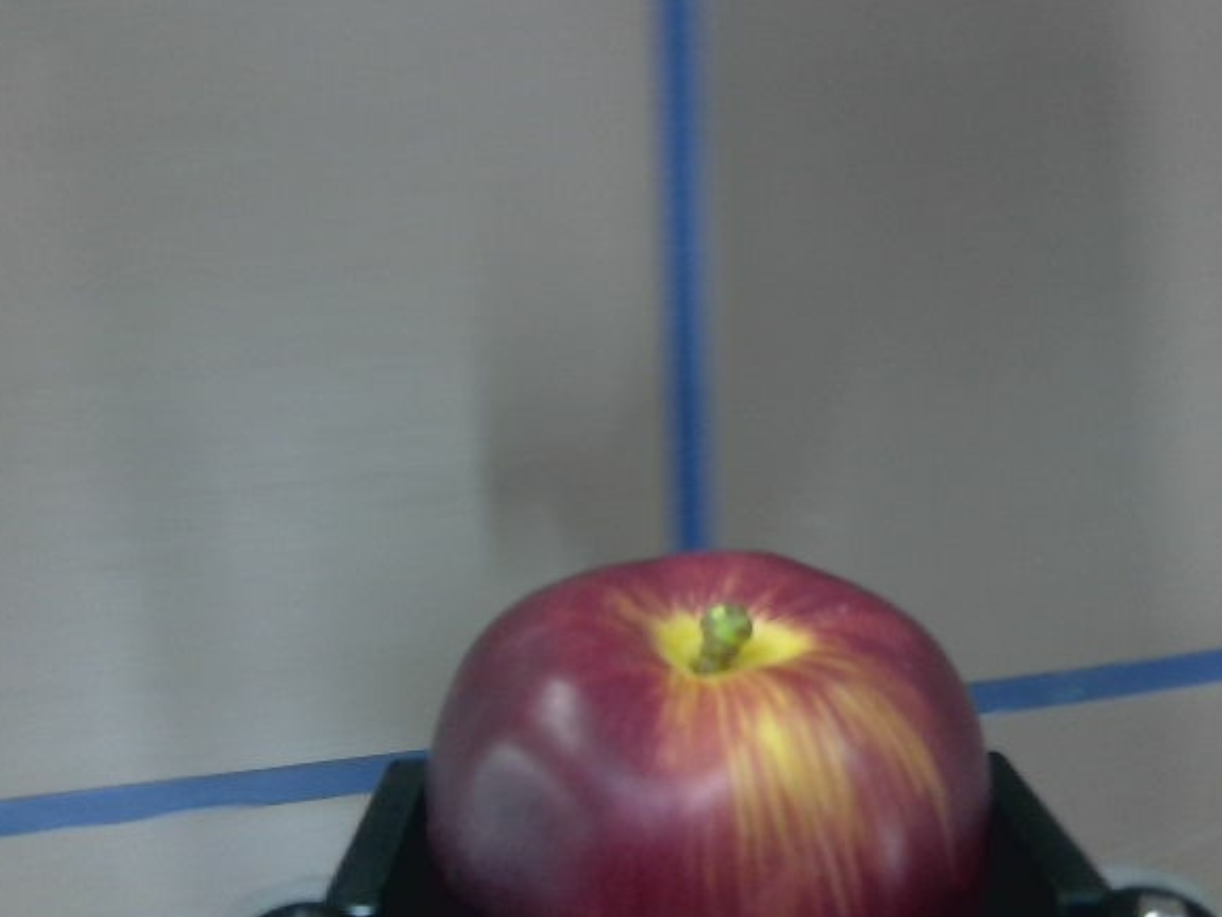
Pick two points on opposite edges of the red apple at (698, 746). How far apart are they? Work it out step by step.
True size ≈ 8.2 cm
Endpoints: (432, 746), (982, 746)
Apparent size = 982 − 432 = 550 px
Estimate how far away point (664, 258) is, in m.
0.258
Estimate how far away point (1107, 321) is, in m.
0.271
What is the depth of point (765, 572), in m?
0.158
